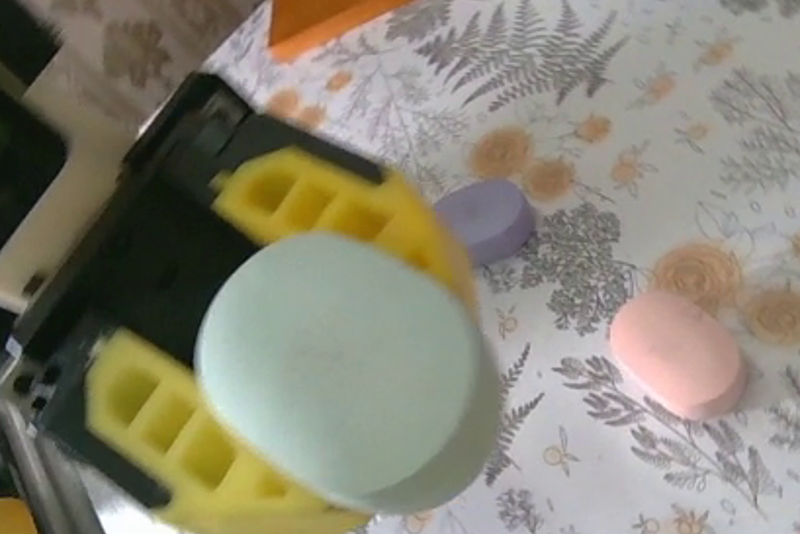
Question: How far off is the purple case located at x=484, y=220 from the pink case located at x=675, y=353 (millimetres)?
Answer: 127 mm

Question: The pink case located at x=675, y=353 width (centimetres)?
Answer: 4.2 cm

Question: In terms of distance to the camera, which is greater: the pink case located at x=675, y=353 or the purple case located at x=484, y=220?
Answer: the purple case

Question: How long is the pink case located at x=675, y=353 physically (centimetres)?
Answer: 5.9 cm

